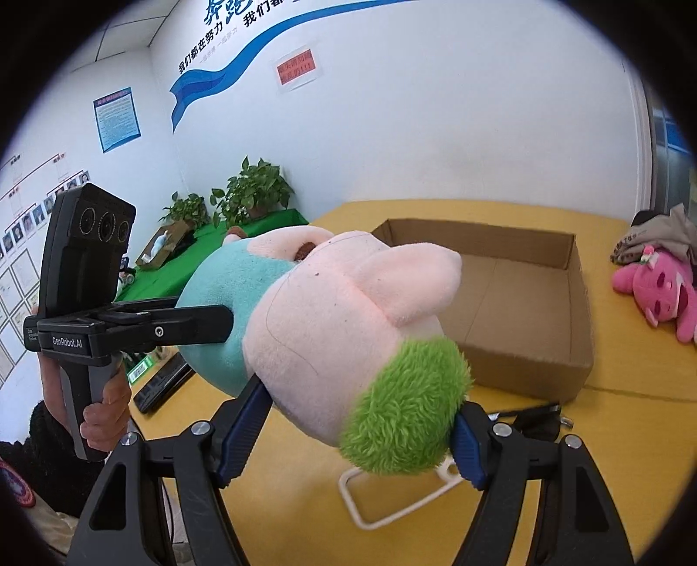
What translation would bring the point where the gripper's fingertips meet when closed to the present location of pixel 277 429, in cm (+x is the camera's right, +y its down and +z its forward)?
(-9.7, 13.3, 18.8)

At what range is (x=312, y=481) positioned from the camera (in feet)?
0.817

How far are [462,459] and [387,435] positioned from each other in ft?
0.087

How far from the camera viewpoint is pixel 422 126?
0.830 meters

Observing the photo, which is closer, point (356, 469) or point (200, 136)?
point (356, 469)

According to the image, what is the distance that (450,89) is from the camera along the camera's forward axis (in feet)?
2.227

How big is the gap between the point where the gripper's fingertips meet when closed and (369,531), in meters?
0.198

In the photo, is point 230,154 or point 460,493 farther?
point 230,154

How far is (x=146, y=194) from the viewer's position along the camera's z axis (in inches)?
67.87

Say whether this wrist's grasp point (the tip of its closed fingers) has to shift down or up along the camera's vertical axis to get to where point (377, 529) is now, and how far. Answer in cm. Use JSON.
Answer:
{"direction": "down", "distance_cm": 18.5}

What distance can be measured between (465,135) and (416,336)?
3.288 ft

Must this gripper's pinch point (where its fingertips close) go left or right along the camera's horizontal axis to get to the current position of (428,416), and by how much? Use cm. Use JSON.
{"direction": "right", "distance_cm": 2.2}

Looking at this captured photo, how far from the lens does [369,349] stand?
80 millimetres

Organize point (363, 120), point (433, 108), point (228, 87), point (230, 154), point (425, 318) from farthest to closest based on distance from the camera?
point (230, 154), point (228, 87), point (363, 120), point (433, 108), point (425, 318)

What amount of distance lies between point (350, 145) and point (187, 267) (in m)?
0.934

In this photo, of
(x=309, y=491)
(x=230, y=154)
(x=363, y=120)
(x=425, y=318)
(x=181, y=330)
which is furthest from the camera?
(x=230, y=154)

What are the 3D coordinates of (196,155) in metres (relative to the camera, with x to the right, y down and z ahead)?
(-1.223, -1.167, 1.642)

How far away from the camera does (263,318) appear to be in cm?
9.6

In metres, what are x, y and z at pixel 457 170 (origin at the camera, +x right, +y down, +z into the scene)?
(0.406, -0.497, 0.873)

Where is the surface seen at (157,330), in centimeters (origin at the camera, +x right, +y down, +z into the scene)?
(-9.5, 1.4, 10.7)

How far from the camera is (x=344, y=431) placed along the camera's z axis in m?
0.082

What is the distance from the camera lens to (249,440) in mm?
77

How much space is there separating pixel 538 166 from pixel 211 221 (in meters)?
2.302

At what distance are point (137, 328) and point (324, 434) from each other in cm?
10.4

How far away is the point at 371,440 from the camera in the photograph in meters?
0.074

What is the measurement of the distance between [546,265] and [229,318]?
22.61 inches

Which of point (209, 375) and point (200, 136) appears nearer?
point (209, 375)
